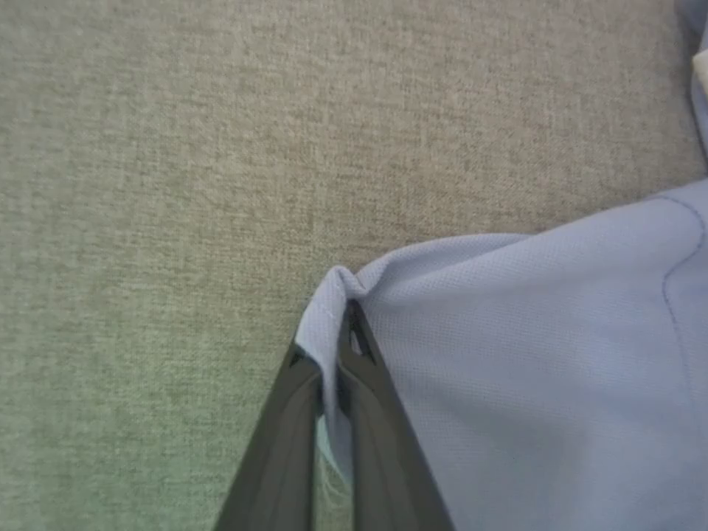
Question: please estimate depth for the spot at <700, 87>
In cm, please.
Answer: 13.0 cm

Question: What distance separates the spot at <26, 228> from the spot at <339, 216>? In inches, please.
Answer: 3.2 in

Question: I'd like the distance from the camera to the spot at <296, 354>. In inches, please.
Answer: 3.1 in

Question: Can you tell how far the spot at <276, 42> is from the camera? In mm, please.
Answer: 105 mm

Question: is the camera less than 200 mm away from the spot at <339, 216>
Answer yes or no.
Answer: yes

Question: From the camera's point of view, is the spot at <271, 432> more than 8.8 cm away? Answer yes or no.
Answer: no

